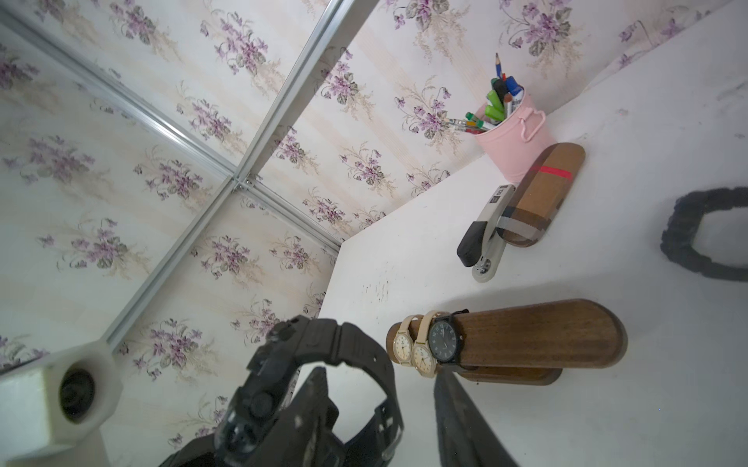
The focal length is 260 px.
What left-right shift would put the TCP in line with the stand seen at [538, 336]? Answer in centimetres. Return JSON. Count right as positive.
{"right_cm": 14.0}
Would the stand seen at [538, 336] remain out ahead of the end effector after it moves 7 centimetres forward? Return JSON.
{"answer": true}
